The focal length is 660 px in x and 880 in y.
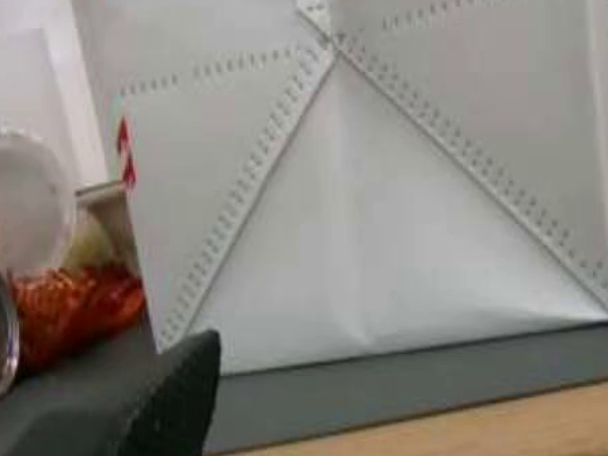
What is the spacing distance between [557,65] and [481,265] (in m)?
0.059

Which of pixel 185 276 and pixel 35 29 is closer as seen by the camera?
pixel 185 276

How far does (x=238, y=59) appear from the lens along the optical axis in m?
0.271

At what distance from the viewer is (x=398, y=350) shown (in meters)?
0.255

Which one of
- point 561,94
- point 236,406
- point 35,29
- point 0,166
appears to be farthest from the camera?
point 35,29

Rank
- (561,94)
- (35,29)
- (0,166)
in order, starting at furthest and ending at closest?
(35,29), (0,166), (561,94)

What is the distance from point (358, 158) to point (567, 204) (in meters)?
0.080

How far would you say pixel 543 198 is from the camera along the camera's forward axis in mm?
221

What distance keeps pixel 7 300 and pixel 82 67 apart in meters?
0.578

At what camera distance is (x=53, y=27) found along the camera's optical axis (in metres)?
0.929

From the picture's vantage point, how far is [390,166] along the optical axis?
0.249m

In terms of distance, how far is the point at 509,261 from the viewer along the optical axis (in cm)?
22.9

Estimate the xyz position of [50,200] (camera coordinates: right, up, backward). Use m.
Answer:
(-0.179, 0.013, -0.521)

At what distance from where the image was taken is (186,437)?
0.110 meters

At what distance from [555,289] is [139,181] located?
0.173m

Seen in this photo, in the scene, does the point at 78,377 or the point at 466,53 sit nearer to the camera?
the point at 466,53

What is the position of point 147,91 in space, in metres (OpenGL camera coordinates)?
(-0.061, 0.040, -0.287)

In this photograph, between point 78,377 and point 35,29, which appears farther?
point 35,29

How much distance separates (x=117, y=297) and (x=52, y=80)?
486 millimetres

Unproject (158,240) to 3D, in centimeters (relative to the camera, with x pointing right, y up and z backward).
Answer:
(-6.0, -0.5, -29.4)

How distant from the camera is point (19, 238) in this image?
48.8 cm

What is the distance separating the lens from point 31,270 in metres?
0.513
